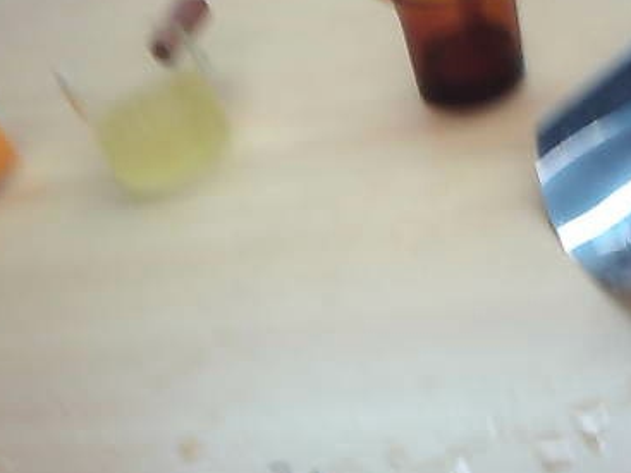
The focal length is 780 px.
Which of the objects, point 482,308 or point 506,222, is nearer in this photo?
point 482,308

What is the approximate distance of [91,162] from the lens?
402 millimetres

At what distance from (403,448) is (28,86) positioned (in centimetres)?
35.3

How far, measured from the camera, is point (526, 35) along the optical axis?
0.372 m

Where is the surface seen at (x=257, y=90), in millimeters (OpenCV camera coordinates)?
(-30, -76, 406)

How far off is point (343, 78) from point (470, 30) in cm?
9.3

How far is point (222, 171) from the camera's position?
36.5 cm

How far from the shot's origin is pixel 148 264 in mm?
333

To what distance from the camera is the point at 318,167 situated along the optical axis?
0.346 m

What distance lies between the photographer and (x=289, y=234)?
320mm

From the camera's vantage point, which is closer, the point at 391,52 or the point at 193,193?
the point at 193,193

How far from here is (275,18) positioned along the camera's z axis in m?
0.459

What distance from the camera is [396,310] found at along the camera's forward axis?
0.275 metres

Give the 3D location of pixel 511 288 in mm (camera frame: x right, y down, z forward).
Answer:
(67, 18, 266)

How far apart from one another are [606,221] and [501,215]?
38 mm

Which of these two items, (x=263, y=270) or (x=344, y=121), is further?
(x=344, y=121)

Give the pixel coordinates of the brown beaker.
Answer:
(458,18)

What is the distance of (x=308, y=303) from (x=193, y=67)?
14.7 centimetres
